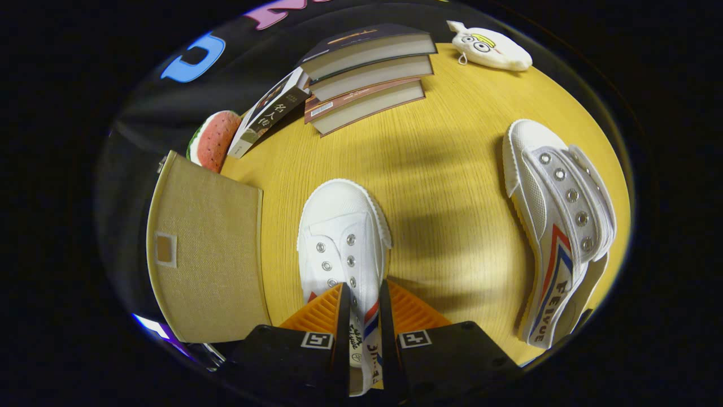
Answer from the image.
Q: What depth would a depth sensor at the camera report for the yellow wooden table at pixel (440,186)? Reply in plain English.
A: In camera coordinates, the yellow wooden table at pixel (440,186) has a depth of 17.0 cm.
Q: How far off is point (406,315) from whoever took this picture? Reply in plain English.
A: Along the camera's viewing axis, point (406,315) is 9.1 cm out.
Q: What distance separates point (477,266) from the camera? Reply in plain English.
A: The distance from the camera to point (477,266) is 13.6 cm.
Q: Looking at this photo, would you say point (260,144) is nearer to the camera than point (235,116)? Yes or no?
A: Yes.
Q: Is point (370,116) in excess of 31 cm from the lens? Yes or no?
A: No.
Q: Where along the depth axis is point (465,298), counting from the camera? Reply in plain English.
A: Point (465,298) lies at roughly 13.1 cm from the camera.
Q: Depth estimate for point (518,228), please. Reply in plain English.
A: The range from the camera to point (518,228) is 12.6 cm.
